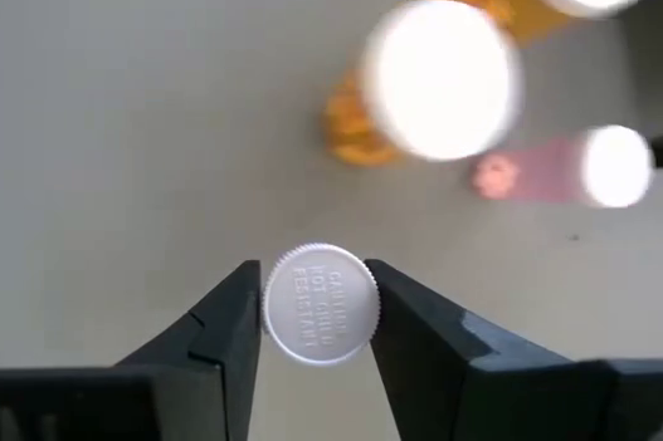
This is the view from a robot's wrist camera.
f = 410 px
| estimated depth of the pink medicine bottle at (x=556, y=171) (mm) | 142 |
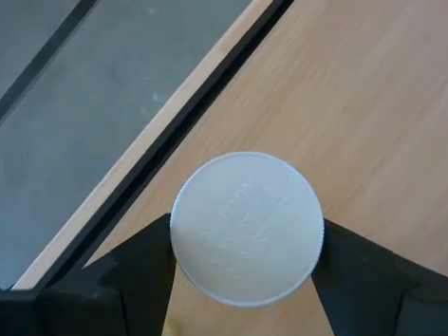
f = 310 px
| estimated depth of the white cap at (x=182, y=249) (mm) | 86 |
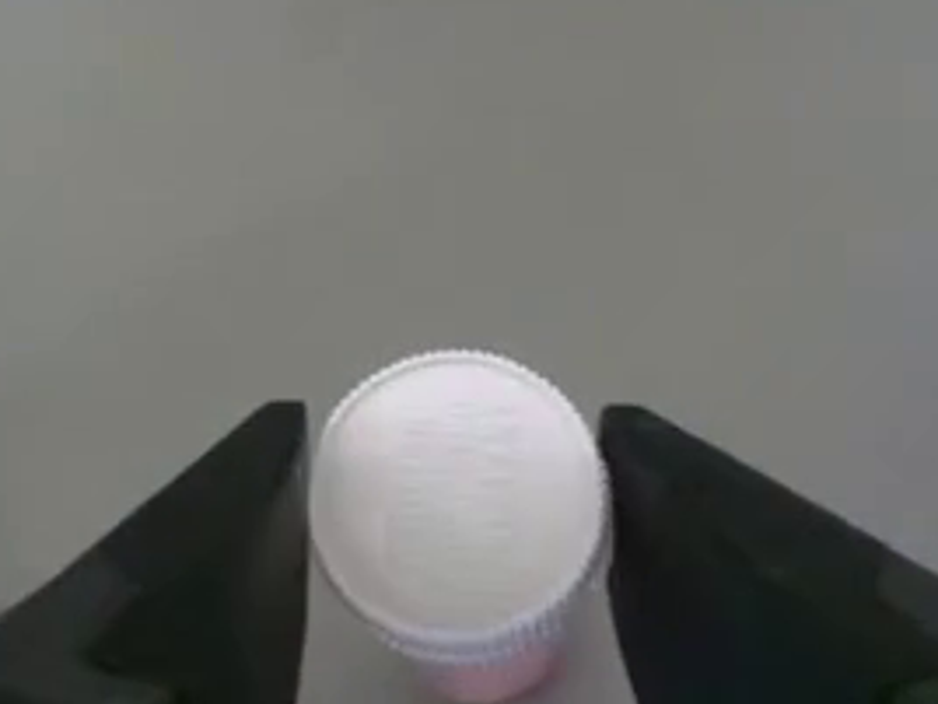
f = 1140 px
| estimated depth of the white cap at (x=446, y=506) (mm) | 100 |
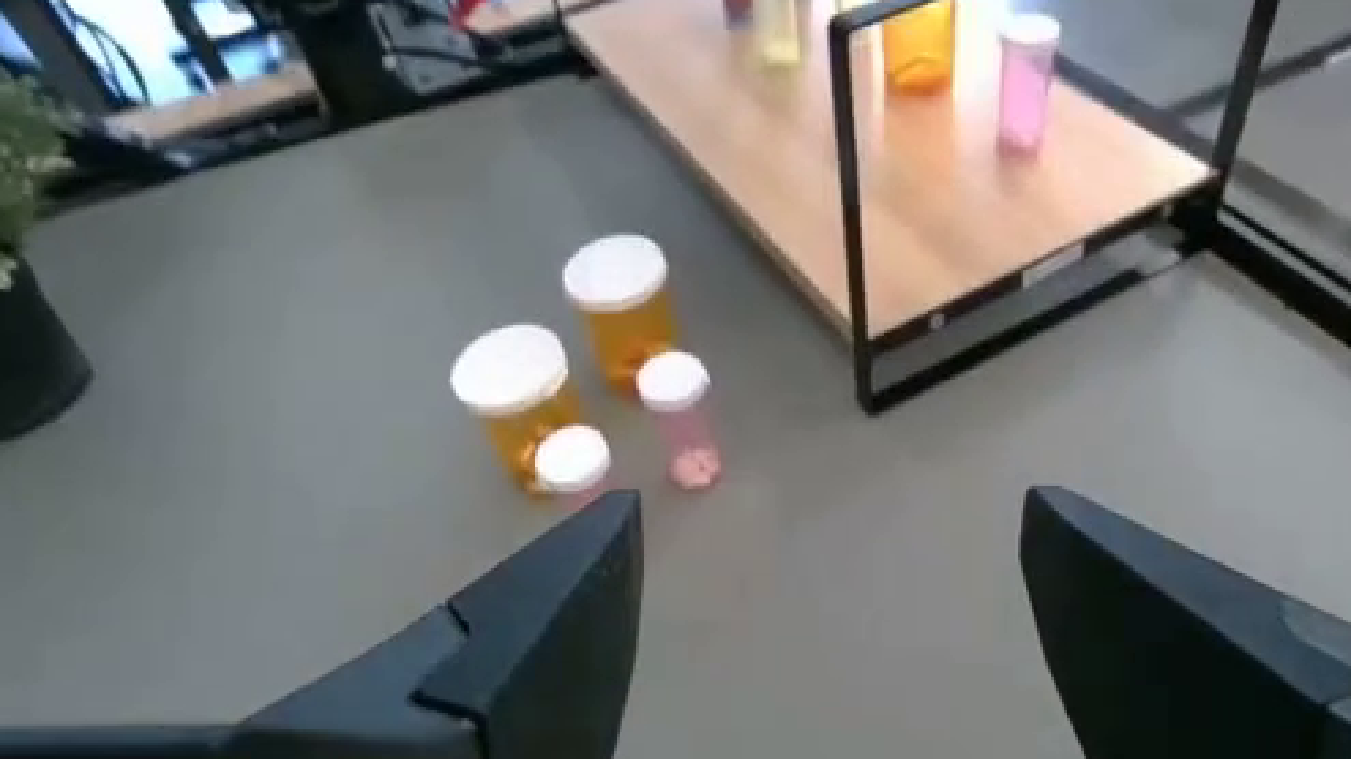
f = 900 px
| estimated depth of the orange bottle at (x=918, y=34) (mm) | 477 |
